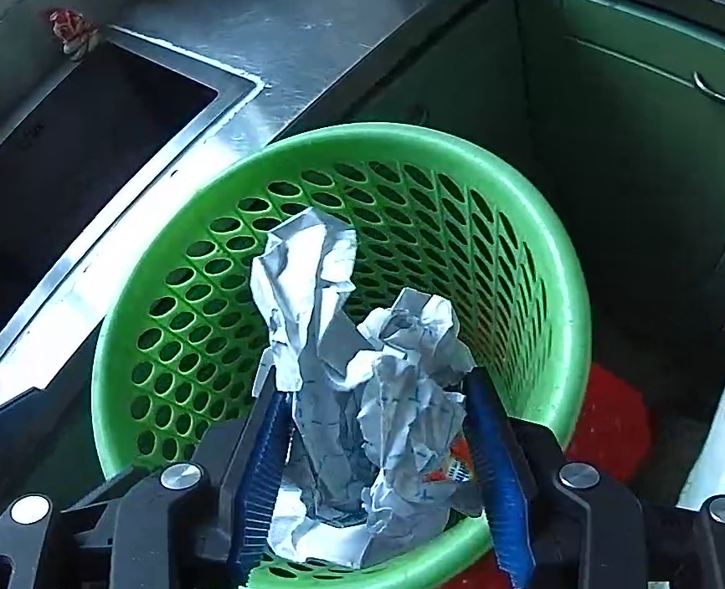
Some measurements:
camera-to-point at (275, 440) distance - 11 centimetres.
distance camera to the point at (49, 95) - 56 centimetres.
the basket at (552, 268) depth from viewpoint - 23 centimetres.
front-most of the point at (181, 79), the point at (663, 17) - The point at (663, 17).
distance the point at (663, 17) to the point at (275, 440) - 49 centimetres.
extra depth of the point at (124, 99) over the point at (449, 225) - 31 centimetres.
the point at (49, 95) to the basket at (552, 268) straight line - 65 centimetres.
